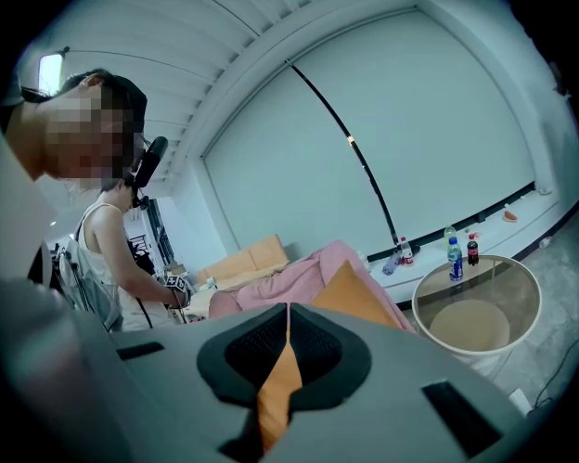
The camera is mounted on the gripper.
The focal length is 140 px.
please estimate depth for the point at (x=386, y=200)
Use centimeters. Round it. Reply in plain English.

Along the camera's viewing axis, the point at (x=386, y=200) is 97 centimeters out.

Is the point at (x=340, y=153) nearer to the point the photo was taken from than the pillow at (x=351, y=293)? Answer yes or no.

No.

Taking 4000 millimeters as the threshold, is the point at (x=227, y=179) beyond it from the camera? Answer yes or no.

No.

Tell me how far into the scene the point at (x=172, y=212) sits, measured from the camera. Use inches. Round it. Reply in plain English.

The point at (x=172, y=212) is at a depth of 99 inches.

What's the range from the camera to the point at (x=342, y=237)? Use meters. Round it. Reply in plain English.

The depth of the point at (x=342, y=237) is 1.21 meters.

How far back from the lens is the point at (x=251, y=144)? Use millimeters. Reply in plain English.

The point at (x=251, y=144) lies at roughly 1423 millimeters from the camera.

